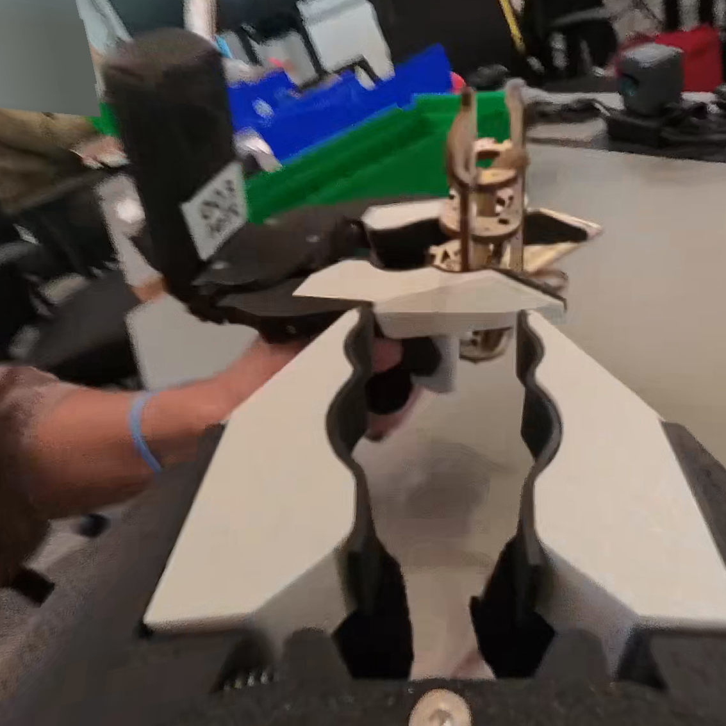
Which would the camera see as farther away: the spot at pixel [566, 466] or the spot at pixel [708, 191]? The spot at pixel [708, 191] is the farther one.
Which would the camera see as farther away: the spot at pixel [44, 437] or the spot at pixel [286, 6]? The spot at pixel [286, 6] is the farther one.
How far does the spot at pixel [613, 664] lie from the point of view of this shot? Around 2.4 inches.
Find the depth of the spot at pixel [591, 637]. Estimated at 2.2 inches.
